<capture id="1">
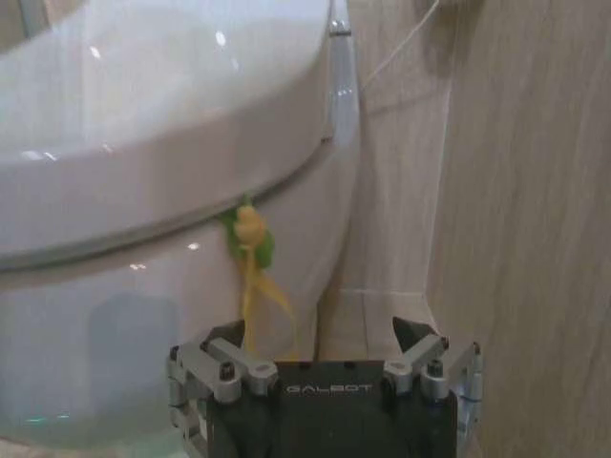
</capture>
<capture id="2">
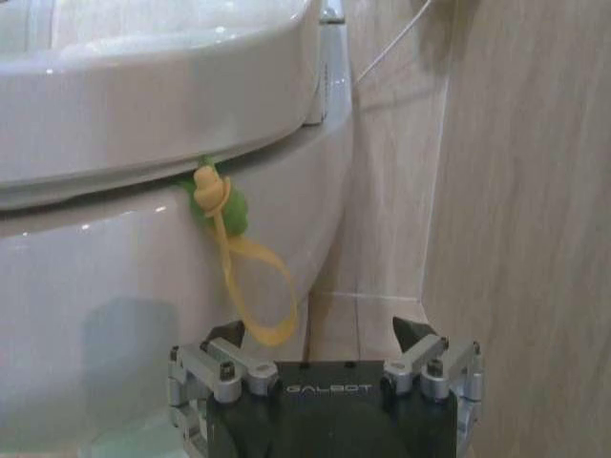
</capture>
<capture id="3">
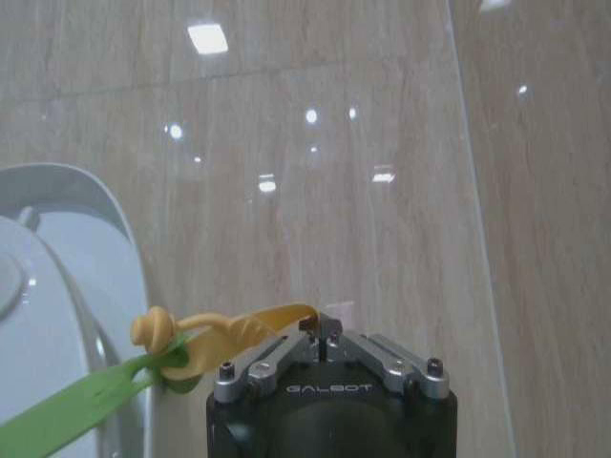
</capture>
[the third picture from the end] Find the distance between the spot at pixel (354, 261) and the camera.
Seen from the camera, the spot at pixel (354, 261) lies at a depth of 865 millimetres.

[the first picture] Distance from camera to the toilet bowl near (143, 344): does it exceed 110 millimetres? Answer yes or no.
Yes.

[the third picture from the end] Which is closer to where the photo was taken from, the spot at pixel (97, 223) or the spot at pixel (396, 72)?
Weighing the spot at pixel (97, 223) against the spot at pixel (396, 72) for camera distance, the nearer is the spot at pixel (97, 223).

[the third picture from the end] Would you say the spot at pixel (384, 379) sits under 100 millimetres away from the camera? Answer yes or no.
No.

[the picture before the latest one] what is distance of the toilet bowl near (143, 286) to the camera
Seen from the camera, the toilet bowl near (143, 286) lies at a depth of 194 millimetres.

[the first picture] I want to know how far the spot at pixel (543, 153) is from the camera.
The camera sees the spot at pixel (543, 153) at a depth of 402 millimetres.

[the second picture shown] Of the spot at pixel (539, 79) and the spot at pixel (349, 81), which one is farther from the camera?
Seen from the camera, of the spot at pixel (349, 81) and the spot at pixel (539, 79) the further one is the spot at pixel (349, 81).

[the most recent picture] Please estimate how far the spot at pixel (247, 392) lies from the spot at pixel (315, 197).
The actual distance between the spot at pixel (247, 392) and the spot at pixel (315, 197) is close to 471 millimetres.

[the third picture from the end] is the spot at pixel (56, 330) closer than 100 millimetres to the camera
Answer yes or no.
No.

